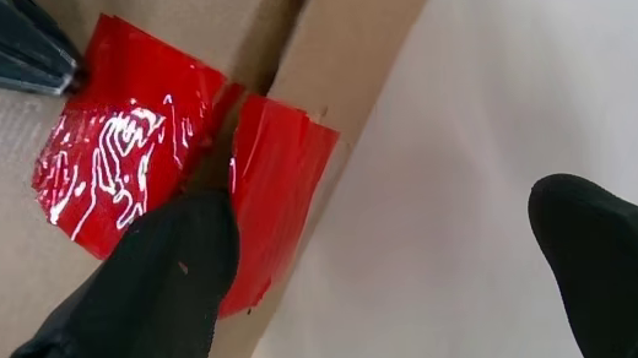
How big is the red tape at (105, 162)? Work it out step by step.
Real size ≈ 4.4 cm
Edge pixels: (66, 233), (172, 47)
Size in the image = sqrt((172 - 66)^2 + (233 - 47)^2) = 214 px
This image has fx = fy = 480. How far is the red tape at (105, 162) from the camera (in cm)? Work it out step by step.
Depth = focal length * real size / size in the image = 480 * 4.4 / 214 = 9.9 cm
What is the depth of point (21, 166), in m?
0.117
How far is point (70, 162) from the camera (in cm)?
10.1
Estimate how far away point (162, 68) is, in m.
0.102
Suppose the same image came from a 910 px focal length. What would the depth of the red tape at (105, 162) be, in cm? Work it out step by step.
Depth = focal length * real size / size in the image = 910 * 4.4 / 214 = 18.7 cm
